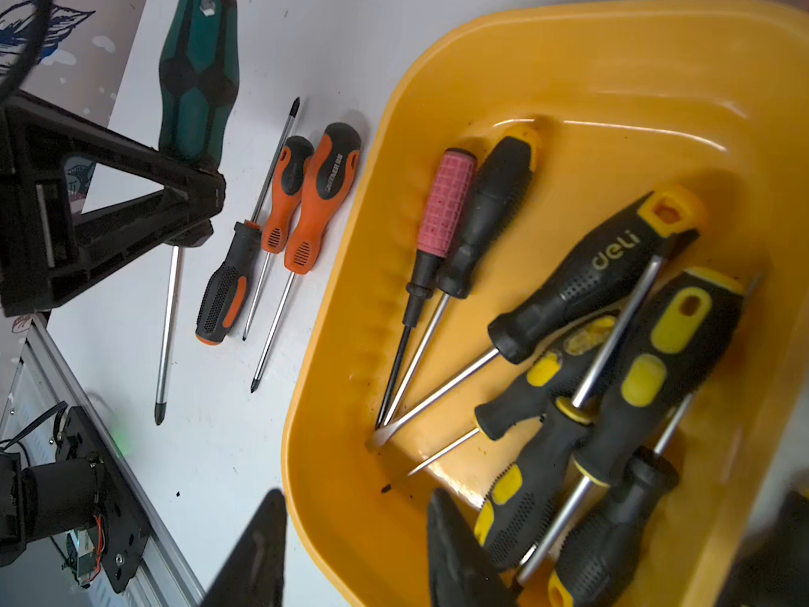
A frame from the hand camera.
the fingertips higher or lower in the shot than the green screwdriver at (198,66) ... lower
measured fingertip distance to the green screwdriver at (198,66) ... 16cm
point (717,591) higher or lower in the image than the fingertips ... lower
